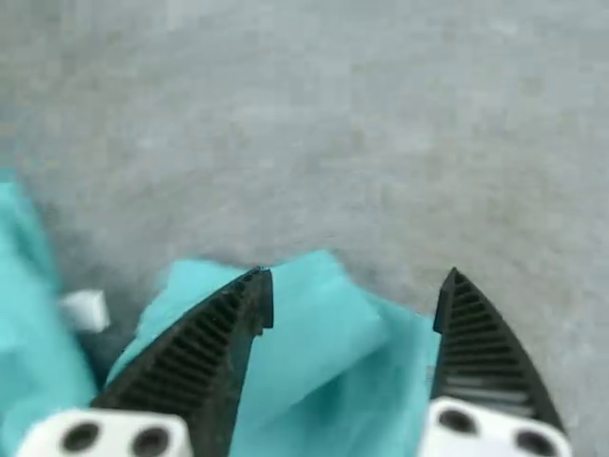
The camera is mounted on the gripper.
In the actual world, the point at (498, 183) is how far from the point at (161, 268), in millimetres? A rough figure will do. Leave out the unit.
132
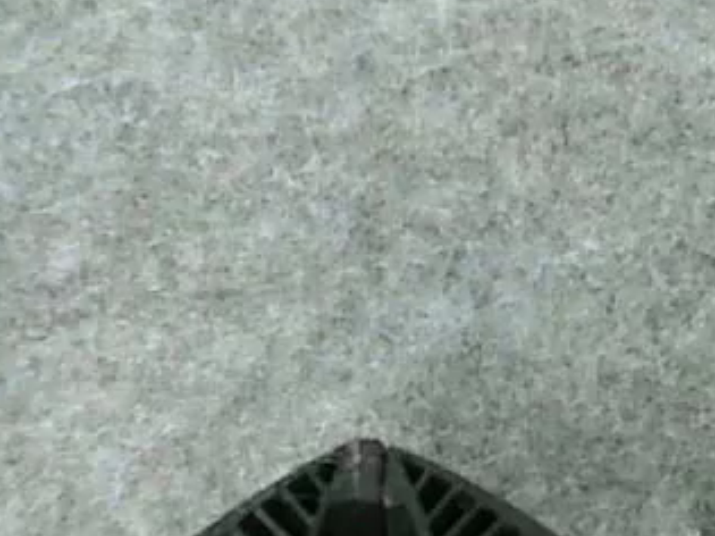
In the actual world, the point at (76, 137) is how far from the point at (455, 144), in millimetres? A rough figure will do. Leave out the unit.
53
